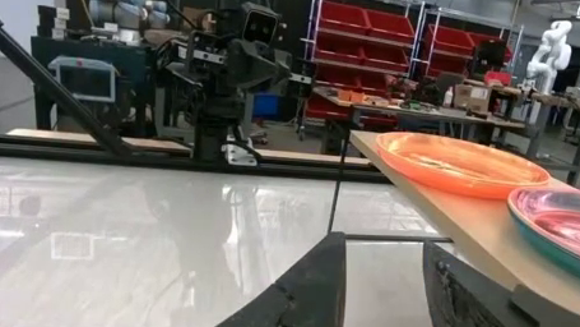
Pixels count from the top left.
Prompt: Depth of the spot at 376,309 from the viewer? I need it in centimeters.
Response: Roughly 39.7 centimetres.

Prompt: Which of the spot at 488,111 and the spot at 436,314 is at the greater distance from the camera?
Response: The spot at 488,111.

Prompt: How far does the spot at 189,49 lie from the point of view of this shot? I need it in centimeters.
Response: Roughly 55.9 centimetres.

